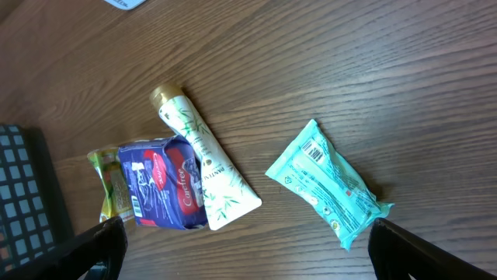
**Tell the distance of the fingers tips to the barcode at (312,152). [centimetres] Number only.**
20

